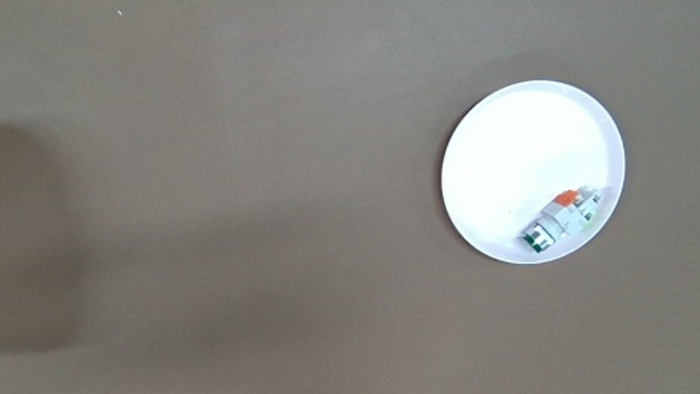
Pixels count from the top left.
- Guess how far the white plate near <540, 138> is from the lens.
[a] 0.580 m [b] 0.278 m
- a
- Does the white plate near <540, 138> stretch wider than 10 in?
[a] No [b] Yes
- a
